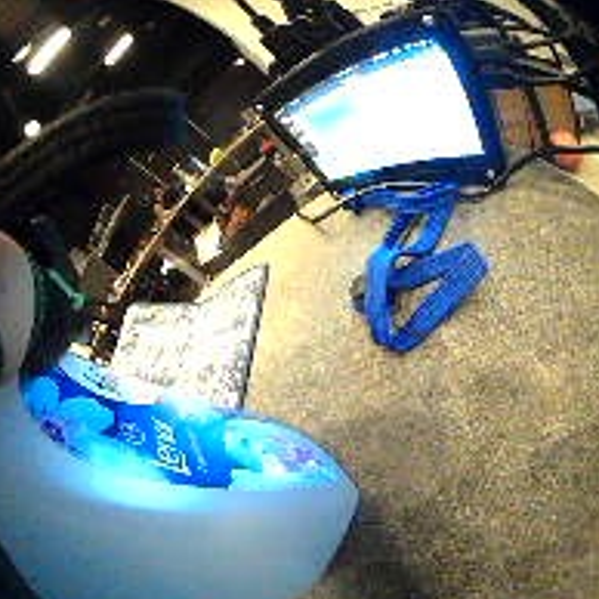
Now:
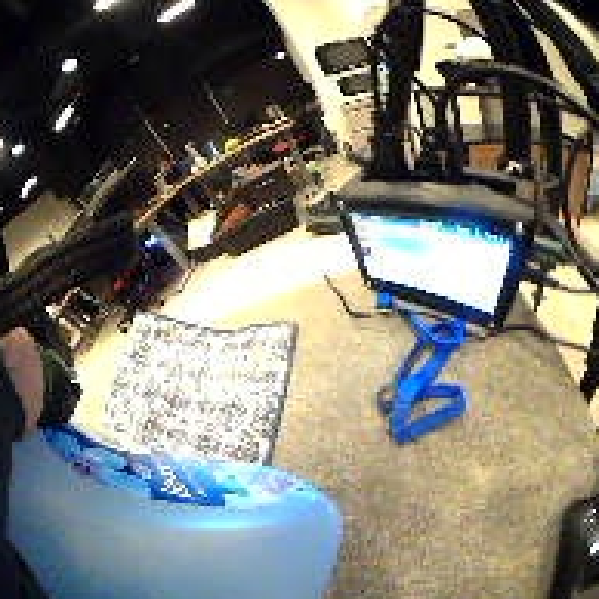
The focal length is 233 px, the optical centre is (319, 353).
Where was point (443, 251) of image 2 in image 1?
[380, 98]
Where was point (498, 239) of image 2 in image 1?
[421, 46]
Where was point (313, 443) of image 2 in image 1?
[286, 383]
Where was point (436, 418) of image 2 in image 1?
[448, 299]
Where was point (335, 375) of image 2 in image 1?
[308, 296]
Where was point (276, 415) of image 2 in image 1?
[245, 362]
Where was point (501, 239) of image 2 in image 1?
[424, 44]
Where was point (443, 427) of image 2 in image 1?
[461, 311]
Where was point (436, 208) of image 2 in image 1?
[336, 49]
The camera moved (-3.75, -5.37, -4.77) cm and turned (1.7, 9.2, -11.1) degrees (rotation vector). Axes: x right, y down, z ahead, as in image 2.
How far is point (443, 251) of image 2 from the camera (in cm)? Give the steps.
Same point in image 1: (380, 98)
Lens distortion: too large to triangulate
Estimated depth ≈ 13.0 cm
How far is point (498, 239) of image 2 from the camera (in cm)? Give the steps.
Same point in image 1: (421, 46)
Lens distortion: too large to triangulate
Estimated depth ≈ 9.5 cm
